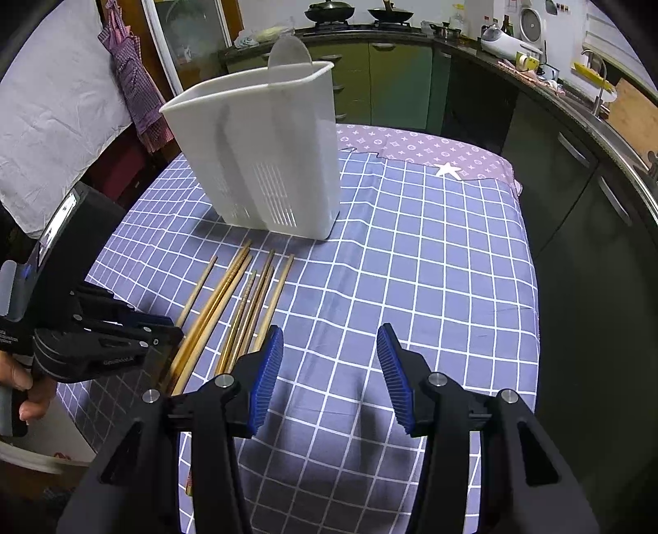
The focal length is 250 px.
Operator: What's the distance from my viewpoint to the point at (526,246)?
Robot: 22.0 cm, roughly.
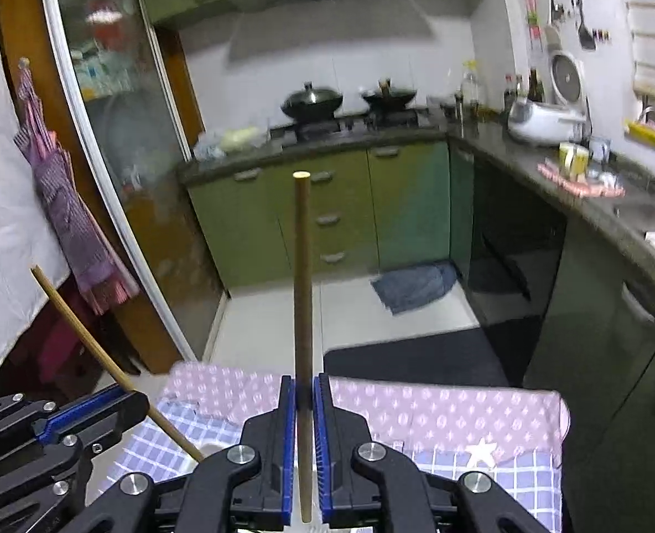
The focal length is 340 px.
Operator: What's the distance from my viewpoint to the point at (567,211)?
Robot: 69.6 cm, roughly.
